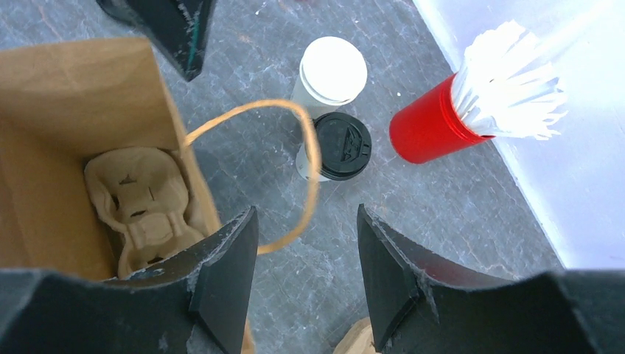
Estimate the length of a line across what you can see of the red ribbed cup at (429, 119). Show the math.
True size ≈ 9.9 cm
Edge pixels: (417, 99), (450, 153)
Size in pixels = √((450 − 417)² + (153 − 99)²) = 63 px
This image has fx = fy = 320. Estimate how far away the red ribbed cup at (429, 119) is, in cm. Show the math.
Distance from the camera = focal length × true size / size in pixels = 320 × 9.9 / 63 = 50.3 cm
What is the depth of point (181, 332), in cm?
6.4
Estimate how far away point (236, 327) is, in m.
0.105
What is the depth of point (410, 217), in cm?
55.3
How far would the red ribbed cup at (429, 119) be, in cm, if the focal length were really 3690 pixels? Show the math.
Distance from the camera = focal length × true size / size in pixels = 3690 × 9.9 / 63 = 579.9 cm
